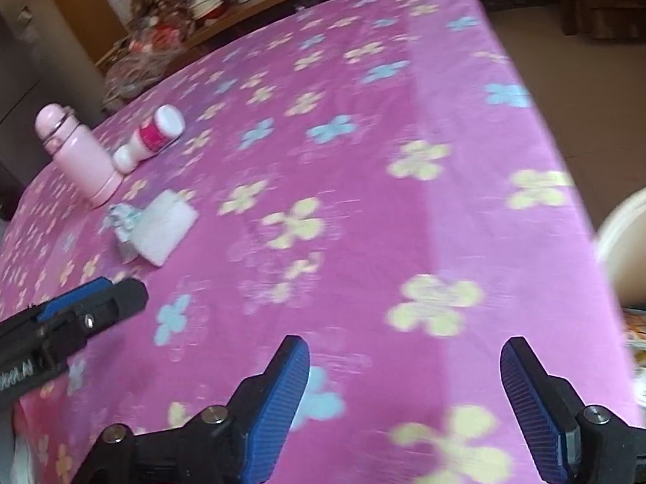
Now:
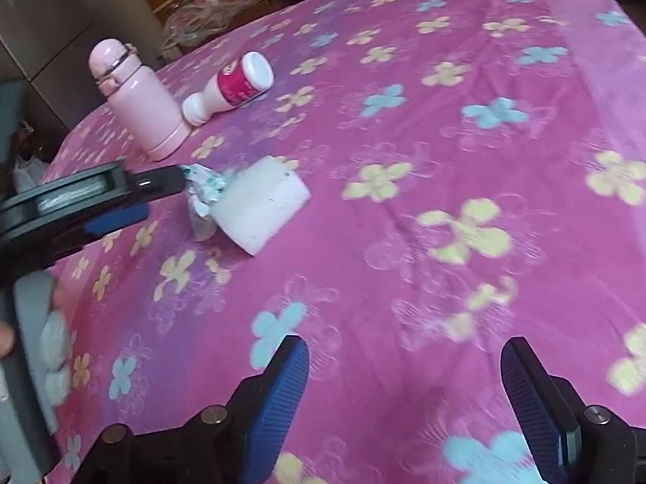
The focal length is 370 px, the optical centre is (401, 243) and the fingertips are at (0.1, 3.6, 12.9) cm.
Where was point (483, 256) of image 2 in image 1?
[302, 240]
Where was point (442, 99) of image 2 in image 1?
[296, 125]
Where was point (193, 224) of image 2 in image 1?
[121, 251]
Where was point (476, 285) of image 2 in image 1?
[294, 261]
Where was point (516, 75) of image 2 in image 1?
[357, 94]
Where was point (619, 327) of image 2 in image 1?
[398, 278]
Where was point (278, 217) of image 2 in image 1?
[174, 235]
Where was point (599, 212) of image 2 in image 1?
[395, 191]
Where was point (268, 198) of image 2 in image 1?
[164, 221]
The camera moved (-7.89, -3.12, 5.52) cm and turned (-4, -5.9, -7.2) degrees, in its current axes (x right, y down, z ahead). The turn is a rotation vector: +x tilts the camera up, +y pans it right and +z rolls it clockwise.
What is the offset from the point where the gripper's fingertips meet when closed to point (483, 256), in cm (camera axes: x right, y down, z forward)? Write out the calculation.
Same point in image 1: (302, 240)
Lens distortion: small
With the camera's turn undone = (302, 240) rotated by (4, 5.9, 7.2) degrees = (344, 205)
Parallax in x = 344 - 483 = -139 px
Pixels from centre = 344 - 401 = -57 px
Depth = (focal length * move right - pixels from centre * move ahead) / parallax = (370 * (-7.89) - (-57) * 5.52) / (-139) = (-2919.3 - (-314.64)) / (-139) = -2604.66 / (-139) = 18.7 cm
Right of the camera = (x - centre x) * depth / focal length = (483 - 401) * 18.7 / 370 = 4.1 cm
Down from the camera = (y - centre y) * depth / focal length = (256 - 243) * 18.7 / 370 = 0.7 cm
From the fingertips = (right, down, depth) - fingertips = (4.1, 0.7, 18.7) - (0.1, 3.6, 12.9) = (4.0, -2.9, 5.8) cm
Is that point where the fingertips would close? no
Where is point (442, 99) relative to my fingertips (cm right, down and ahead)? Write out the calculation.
Same point in image 1: (296, 125)
Lens distortion: too large to triangulate
Depth ≈ 26.3 cm
Right of the camera ≈ 3.1 cm
Down from the camera ≈ -10.8 cm
From the fingertips = (right, down, depth) - fingertips = (3.1, -10.8, 26.3) - (0.1, 3.6, 12.9) = (3.0, -14.4, 13.4) cm
Is that point where the fingertips would close? no
